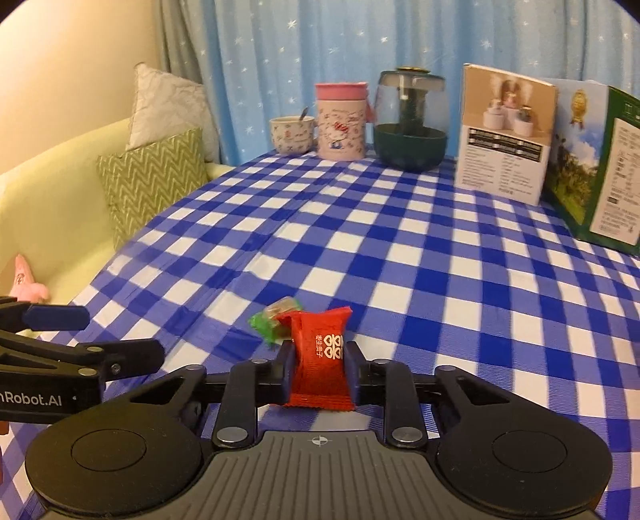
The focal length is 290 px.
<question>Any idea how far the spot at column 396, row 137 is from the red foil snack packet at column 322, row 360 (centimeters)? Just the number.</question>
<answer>38.4</answer>
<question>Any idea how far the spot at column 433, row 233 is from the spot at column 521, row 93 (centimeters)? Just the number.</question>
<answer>24.1</answer>
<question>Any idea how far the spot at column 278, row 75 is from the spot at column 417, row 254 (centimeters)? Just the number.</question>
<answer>84.8</answer>
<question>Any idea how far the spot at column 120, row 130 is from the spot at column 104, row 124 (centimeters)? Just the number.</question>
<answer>14.4</answer>
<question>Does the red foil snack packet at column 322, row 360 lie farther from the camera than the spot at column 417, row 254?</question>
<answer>No</answer>
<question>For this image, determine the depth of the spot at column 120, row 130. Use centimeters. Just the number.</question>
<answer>88.6</answer>
